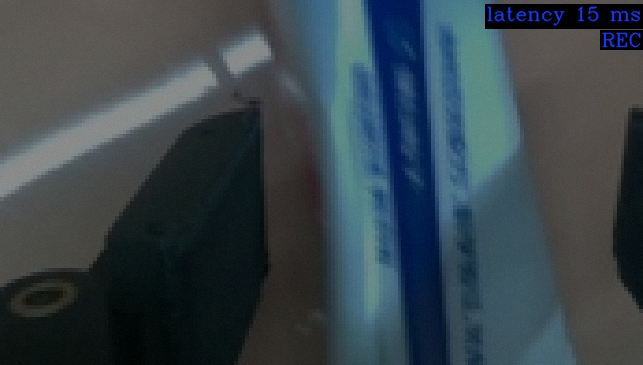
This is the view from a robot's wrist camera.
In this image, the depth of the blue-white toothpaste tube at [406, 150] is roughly 9.3 centimeters.
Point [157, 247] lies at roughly 7.2 centimeters from the camera.
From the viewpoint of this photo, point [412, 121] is 9.4 centimeters away.
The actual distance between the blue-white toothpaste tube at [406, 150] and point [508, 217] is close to 1.7 centimeters.
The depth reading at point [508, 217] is 9.6 centimeters.
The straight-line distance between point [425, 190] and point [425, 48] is 1.9 centimeters.
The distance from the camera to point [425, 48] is 9.5 centimeters.
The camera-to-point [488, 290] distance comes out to 9.3 centimeters.
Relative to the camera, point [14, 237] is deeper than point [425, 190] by 4.2 centimeters.
